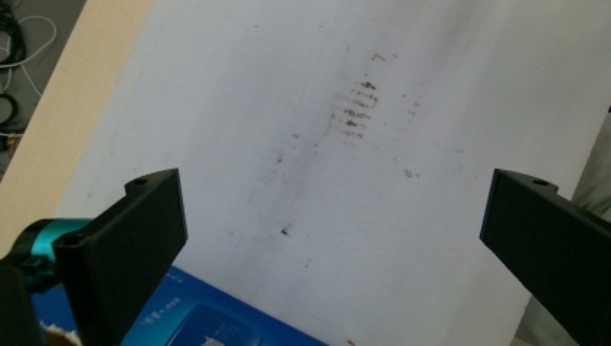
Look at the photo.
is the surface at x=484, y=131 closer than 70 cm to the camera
yes
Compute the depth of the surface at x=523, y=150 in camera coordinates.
32.5 cm
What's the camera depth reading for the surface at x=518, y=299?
31.8 cm
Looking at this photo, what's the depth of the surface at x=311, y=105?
33.8 cm
